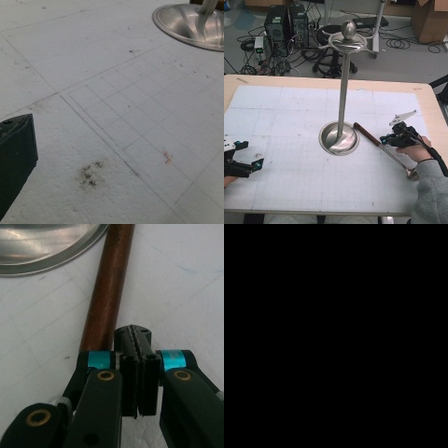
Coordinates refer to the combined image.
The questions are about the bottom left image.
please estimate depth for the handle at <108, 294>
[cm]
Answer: 10.1
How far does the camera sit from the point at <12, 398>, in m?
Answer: 0.114
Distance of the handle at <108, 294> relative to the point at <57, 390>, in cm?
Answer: 6.0
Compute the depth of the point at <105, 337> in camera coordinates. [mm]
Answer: 97
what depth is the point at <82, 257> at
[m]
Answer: 0.143
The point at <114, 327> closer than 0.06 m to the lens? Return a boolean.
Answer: false
